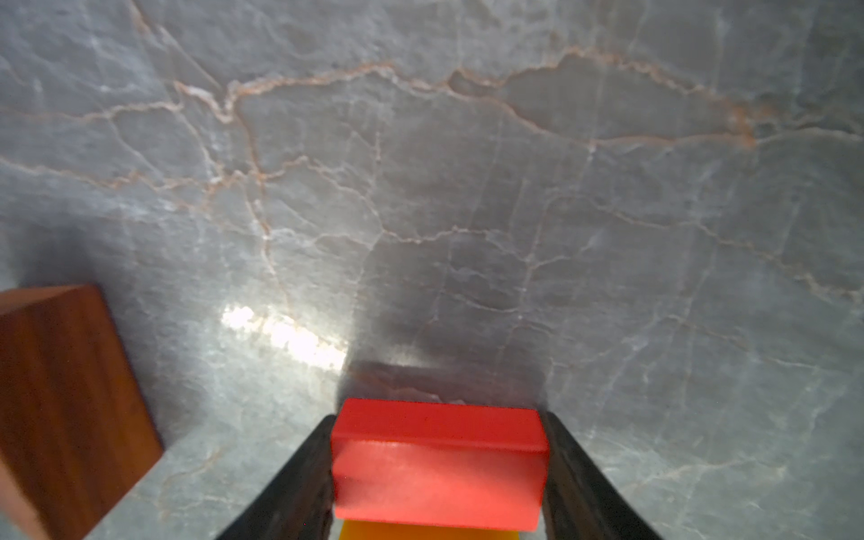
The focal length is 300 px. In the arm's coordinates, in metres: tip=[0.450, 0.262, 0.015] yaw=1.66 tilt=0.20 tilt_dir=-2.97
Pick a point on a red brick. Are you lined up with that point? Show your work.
Red brick: at (439, 478)
Spot straight below the gripper: (433, 437)
Gap right in the picture: about 0.002 m
Gap up in the picture: about 0.001 m
Picture right, in the arm's axes = (cos(yaw), sin(yaw)) = (cos(1.66), sin(1.66)) = (-0.089, 0.996)
Picture up, in the arm's axes = (-sin(yaw), cos(yaw)) = (-0.996, -0.089)
Move = gap right * picture right + gap up * picture up = 0.002 * (-0.089, 0.996) + 0.001 * (-0.996, -0.089) = (-0.001, 0.002) m
Goal = tip + move = (0.450, 0.262) + (-0.001, 0.002) = (0.449, 0.264) m
Distance to move = sqrt((-0.001)^2 + 0.002^2) = 0.002 m
Lined up (within 0.02 m)? 0.002 < 0.02, so yes
